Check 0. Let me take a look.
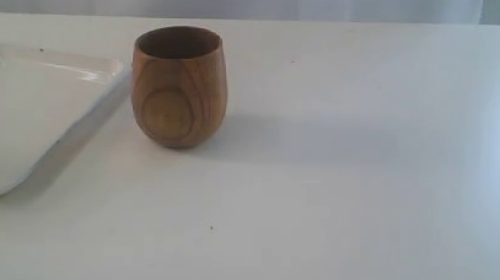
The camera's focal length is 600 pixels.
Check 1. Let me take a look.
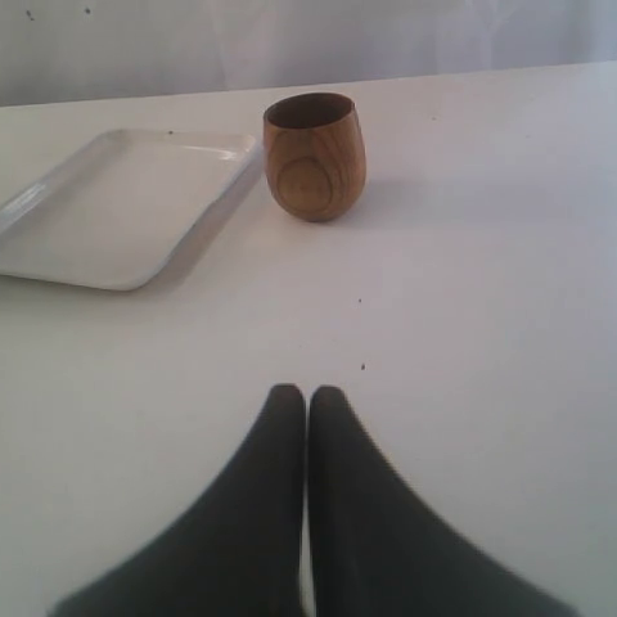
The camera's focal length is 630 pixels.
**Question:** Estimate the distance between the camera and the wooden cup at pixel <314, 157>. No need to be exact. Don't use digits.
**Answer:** forty-four centimetres

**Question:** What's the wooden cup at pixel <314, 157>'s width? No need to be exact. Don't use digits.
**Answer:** seven centimetres

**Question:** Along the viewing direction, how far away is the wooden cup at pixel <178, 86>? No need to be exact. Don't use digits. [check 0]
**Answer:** forty-four centimetres

